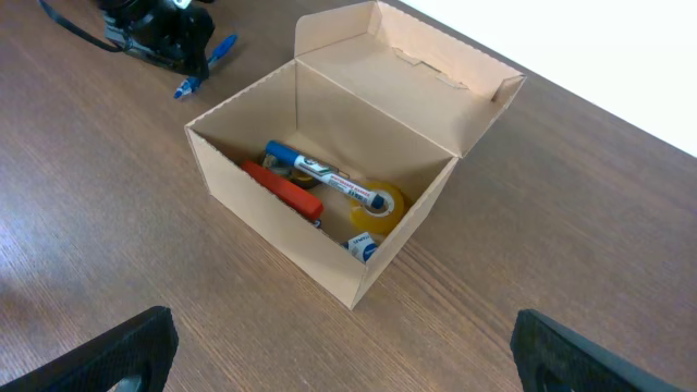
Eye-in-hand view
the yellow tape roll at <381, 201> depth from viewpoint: 352 mm.
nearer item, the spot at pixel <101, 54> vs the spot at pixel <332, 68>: The spot at pixel <332, 68>.
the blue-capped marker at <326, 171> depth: 361 mm.
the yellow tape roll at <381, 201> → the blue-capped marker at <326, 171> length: 64 mm.
